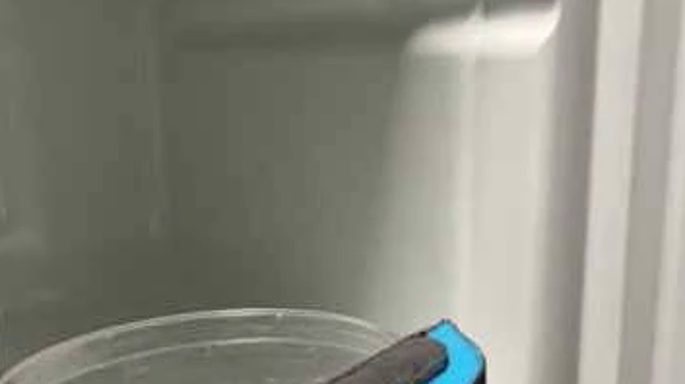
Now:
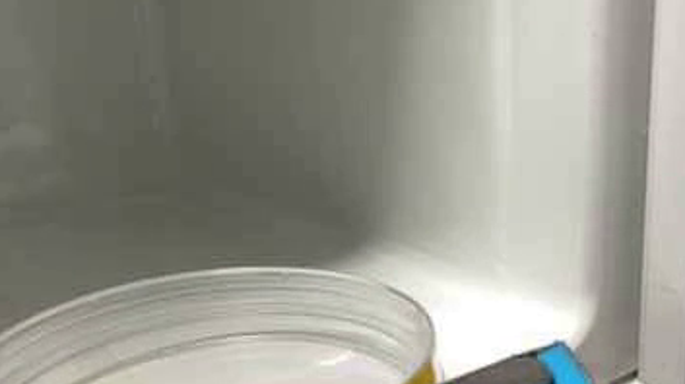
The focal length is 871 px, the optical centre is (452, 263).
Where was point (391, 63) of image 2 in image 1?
[370, 217]
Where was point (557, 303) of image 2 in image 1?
out of view
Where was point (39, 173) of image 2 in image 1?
[44, 285]
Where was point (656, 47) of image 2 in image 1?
[588, 232]
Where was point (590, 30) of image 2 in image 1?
[534, 214]
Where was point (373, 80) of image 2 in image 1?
[354, 229]
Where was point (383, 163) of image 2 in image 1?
[359, 300]
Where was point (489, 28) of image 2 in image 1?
[454, 201]
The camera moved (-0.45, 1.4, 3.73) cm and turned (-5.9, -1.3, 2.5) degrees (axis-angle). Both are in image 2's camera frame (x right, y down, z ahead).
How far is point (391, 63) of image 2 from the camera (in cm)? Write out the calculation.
Match in image 1: (370, 217)
Lens distortion: small
Without the rotation = (370, 217) rotated by (5.9, 1.3, -2.5) degrees = (385, 130)
Parallax in y = 130 − 63 = 67 px
Pixels from centre = 130 − 263 = -133 px
Depth = (focal length × move down − pixels from centre × move ahead) / parallax = (871 × 1.4 − (-133) × 3.73) / 67 = (1219.4 − (-496.09)) / 67 = 1715.49 / 67 = 25.6 cm
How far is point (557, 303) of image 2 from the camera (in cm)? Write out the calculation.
Match in image 1: out of view, so can't triangulate
Depth by eye ≈ 22.9 cm
